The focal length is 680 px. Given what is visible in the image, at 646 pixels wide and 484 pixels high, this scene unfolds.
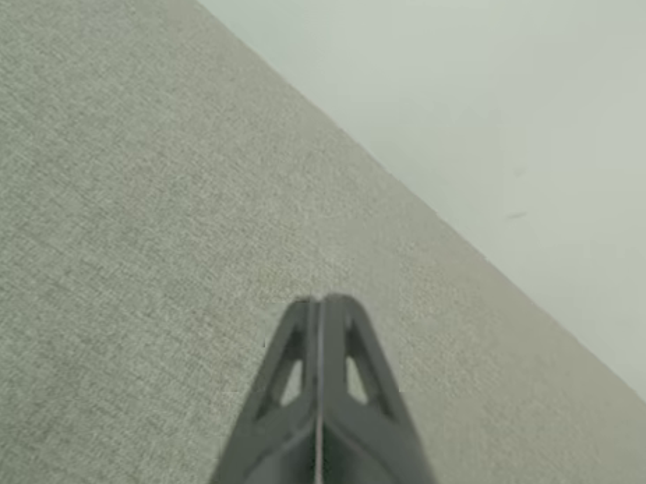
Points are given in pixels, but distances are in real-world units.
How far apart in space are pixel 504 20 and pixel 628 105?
0.456 feet

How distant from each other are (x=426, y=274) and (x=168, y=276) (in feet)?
0.63

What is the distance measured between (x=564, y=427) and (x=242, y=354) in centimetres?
23.3

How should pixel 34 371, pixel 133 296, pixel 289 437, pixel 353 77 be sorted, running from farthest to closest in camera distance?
1. pixel 353 77
2. pixel 133 296
3. pixel 34 371
4. pixel 289 437

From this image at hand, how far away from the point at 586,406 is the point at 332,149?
0.767 feet

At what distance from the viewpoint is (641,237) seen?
26.60 inches

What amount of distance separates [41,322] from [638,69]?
1.877 feet

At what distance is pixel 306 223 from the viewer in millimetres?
320

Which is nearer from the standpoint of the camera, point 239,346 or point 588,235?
point 239,346

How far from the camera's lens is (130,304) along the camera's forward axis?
21.4 cm

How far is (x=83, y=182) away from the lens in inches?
9.24

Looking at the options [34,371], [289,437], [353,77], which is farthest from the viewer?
[353,77]

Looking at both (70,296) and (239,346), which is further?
(239,346)

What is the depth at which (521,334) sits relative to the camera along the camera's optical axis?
17.18 inches

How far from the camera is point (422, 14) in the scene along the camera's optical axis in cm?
59.6

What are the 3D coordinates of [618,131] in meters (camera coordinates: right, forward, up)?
(0.272, 0.629, 0.101)

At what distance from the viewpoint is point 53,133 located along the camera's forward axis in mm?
240

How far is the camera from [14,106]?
0.24 m

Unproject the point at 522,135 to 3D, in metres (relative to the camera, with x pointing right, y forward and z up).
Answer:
(0.187, 0.639, 0.098)

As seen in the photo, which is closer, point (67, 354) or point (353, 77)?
point (67, 354)

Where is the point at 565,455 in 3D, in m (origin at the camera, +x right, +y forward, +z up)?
(0.133, 0.359, -0.116)

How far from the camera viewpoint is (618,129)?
628 millimetres

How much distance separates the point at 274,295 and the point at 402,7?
406mm
